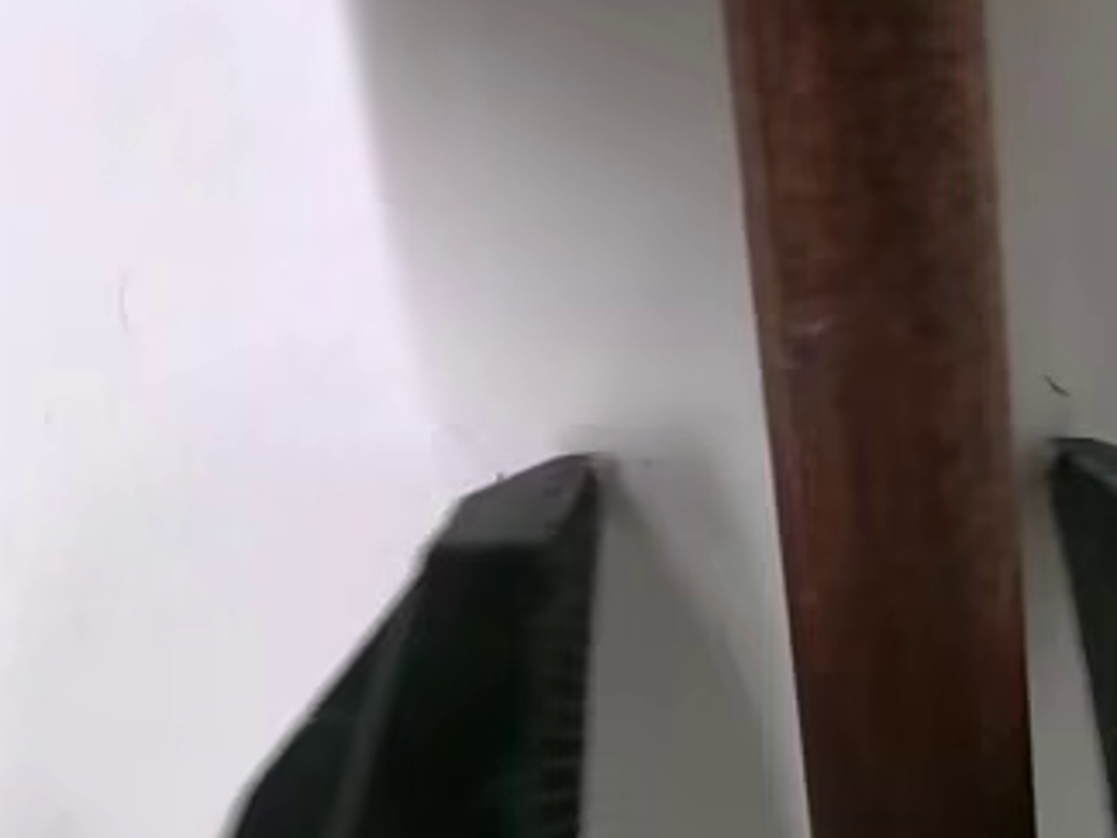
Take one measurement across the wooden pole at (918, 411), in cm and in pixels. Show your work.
Actual size ≈ 1.2 cm
Endpoints: (771, 423), (1005, 404)
Apparent size = √((1005 − 771)² + (423 − 404)²) = 235 px
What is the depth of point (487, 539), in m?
0.082
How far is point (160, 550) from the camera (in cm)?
10.7
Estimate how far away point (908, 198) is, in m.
0.066
